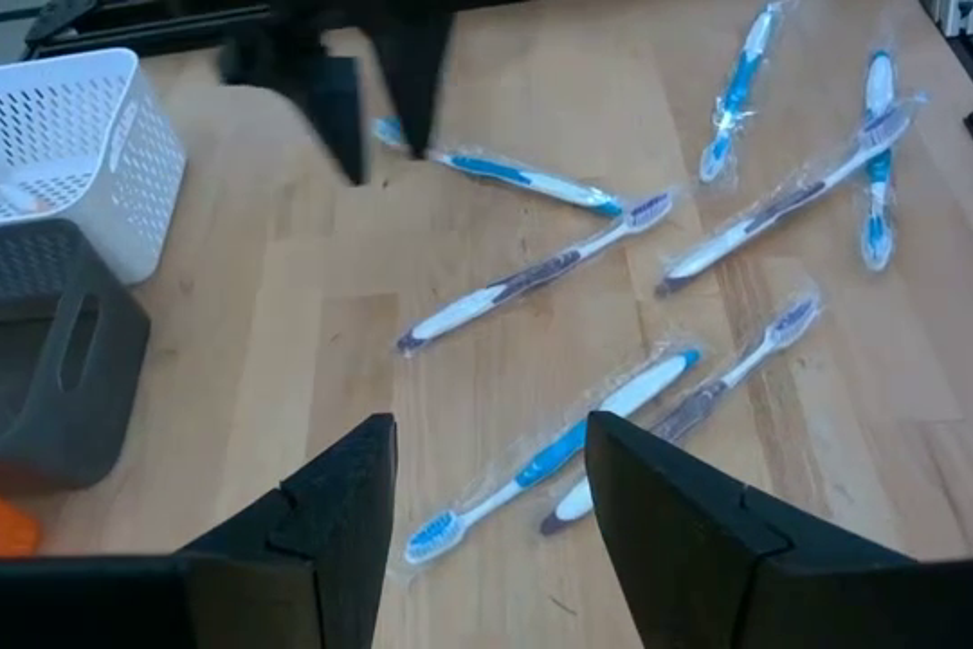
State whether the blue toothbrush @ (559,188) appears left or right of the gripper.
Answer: right
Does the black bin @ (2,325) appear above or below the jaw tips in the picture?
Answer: above
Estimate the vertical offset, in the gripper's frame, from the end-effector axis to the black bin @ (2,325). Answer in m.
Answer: 0.078 down
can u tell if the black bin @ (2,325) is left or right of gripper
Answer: left
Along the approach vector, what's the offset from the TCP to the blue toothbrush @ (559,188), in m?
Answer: 0.283
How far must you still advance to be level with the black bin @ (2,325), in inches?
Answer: 11.0
